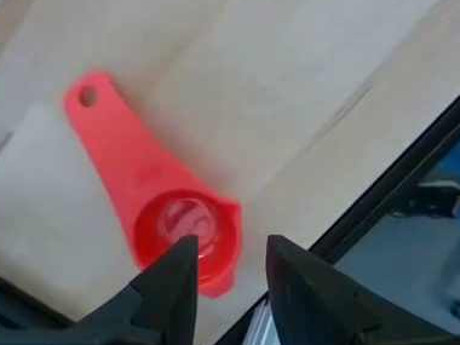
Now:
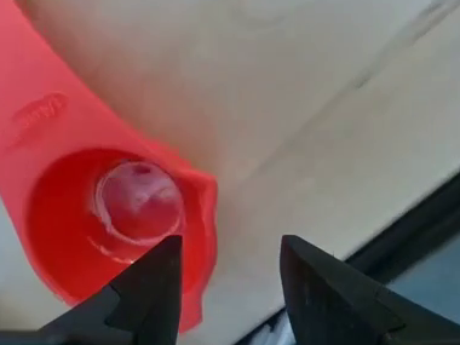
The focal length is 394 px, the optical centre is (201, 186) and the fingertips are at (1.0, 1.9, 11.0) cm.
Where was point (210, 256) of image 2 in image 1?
[237, 250]
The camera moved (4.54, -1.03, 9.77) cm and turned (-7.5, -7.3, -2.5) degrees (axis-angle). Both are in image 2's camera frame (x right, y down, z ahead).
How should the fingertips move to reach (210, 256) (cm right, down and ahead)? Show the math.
Match in image 1: (237, 250)
Lens distortion: small
Corrected for the turn = (237, 250) rotated by (7.5, 7.3, 2.5) degrees = (286, 201)
Parallax in x = 286 - 210 = 76 px
Pixels from centre = 286 - 201 = 85 px
Depth = (focal length * move right - pixels from centre * move ahead) / parallax = (394 * 4.54 - 85 * 9.77) / 76 = (1788.76 - 830.45) / 76 = 958.31 / 76 = 12.6 cm
Right of the camera = (x - centre x) * depth / focal length = (210 - 201) * 12.6 / 394 = 0.3 cm
Down from the camera = (y - centre y) * depth / focal length = (256 - 186) * 12.6 / 394 = 2.2 cm
Offset = (right, down, depth) - fingertips = (0.3, 2.2, 12.6) - (1.0, 1.9, 11.0) = (-0.7, 0.3, 1.6) cm
Between the fingers? maybe
